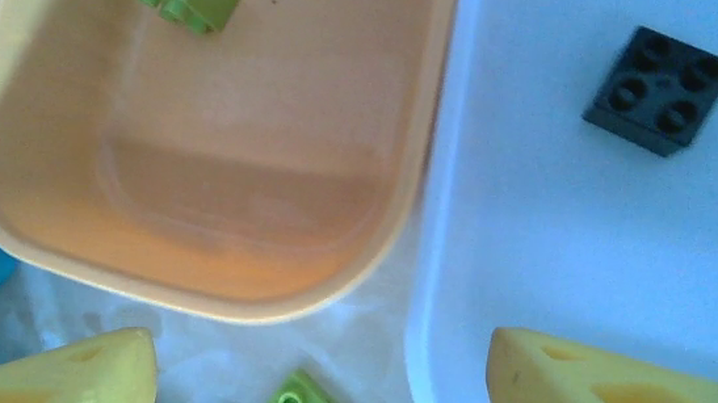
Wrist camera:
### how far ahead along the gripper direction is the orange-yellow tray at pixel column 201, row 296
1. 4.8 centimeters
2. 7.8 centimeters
1

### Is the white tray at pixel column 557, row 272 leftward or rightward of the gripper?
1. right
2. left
1

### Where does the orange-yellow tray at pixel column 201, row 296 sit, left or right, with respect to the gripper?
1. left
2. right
1

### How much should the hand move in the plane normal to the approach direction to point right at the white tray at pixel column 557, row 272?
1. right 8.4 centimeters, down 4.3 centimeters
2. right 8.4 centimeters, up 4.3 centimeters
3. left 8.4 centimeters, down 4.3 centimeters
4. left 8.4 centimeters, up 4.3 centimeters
1

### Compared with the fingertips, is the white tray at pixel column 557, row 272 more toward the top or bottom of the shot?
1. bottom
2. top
2

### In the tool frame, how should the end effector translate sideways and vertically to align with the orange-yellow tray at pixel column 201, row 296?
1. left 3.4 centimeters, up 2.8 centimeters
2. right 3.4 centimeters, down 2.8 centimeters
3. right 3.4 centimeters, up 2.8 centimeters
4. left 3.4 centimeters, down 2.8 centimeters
4

